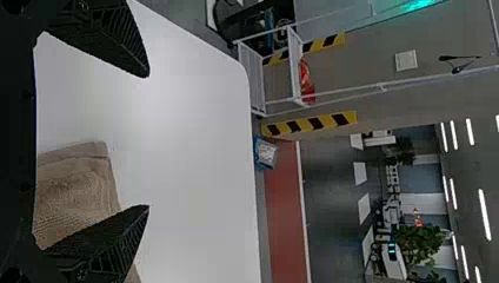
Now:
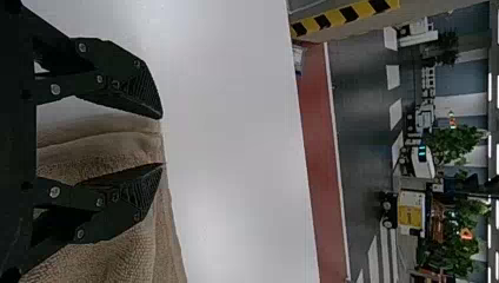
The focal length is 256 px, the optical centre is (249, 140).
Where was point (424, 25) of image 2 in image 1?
[383, 130]
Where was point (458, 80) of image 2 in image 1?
[418, 180]
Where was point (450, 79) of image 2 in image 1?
[410, 178]
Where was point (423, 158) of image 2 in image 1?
[393, 257]
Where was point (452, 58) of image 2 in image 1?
[410, 160]
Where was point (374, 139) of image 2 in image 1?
[344, 234]
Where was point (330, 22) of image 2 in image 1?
[300, 128]
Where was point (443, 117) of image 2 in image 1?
[408, 213]
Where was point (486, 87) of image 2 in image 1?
[442, 189]
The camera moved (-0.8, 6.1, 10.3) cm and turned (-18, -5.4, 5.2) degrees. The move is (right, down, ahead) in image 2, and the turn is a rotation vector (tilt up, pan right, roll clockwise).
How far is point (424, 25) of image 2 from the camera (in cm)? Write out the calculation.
In image 1: (383, 130)
Lens distortion: small
Corrected for the turn = (383, 130) rotated by (18, 5.4, -5.2) degrees = (422, 27)
Shift in x = 422 - 424 = -2 px, too small to triangulate
Estimated depth ≈ 714.9 cm
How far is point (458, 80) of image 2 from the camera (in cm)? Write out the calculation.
In image 1: (418, 180)
Lens distortion: small
Corrected for the turn = (418, 180) rotated by (18, 5.4, -5.2) degrees = (457, 81)
Shift in x = 457 - 458 = -1 px, too small to triangulate
Estimated depth ≈ 1211.7 cm
